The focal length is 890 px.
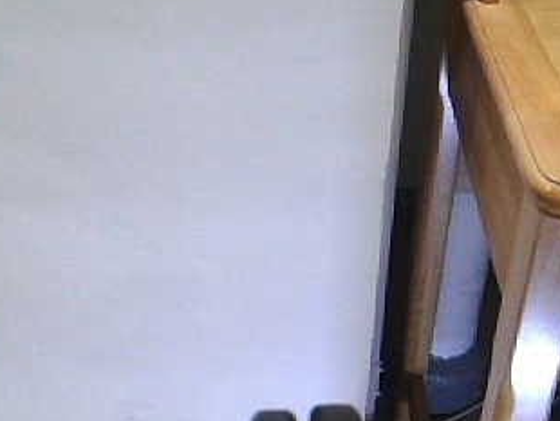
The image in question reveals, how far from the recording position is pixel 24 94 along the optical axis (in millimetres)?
830

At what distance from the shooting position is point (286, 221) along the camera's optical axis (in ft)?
2.944

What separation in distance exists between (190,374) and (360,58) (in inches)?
16.89

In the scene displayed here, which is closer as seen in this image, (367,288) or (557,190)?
(557,190)

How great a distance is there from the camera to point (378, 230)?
90.0 centimetres

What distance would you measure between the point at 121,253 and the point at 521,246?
46.5 centimetres

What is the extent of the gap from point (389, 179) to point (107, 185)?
275 millimetres

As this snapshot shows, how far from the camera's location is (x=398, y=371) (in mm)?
1320

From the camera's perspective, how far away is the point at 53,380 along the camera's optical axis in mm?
1031

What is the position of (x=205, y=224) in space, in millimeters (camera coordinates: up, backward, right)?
(-15, -903, -75)

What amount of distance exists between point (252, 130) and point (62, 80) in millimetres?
177

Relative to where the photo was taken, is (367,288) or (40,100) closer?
(40,100)

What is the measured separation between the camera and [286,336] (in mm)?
984

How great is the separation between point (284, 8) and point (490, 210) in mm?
252

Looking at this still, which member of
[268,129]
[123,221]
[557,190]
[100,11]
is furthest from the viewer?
[123,221]

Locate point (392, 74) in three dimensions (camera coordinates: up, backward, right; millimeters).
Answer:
(121, -805, 102)

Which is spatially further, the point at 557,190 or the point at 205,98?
the point at 205,98

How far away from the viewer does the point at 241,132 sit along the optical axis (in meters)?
0.845

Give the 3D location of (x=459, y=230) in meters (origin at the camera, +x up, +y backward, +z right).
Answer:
(-0.028, -1.225, 0.248)

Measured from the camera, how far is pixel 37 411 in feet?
3.474

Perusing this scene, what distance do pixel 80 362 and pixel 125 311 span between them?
0.316 ft

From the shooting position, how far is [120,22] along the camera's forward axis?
0.789m

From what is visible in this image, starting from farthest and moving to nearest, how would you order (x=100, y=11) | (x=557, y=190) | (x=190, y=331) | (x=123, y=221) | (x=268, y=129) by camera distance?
(x=190, y=331), (x=123, y=221), (x=268, y=129), (x=100, y=11), (x=557, y=190)
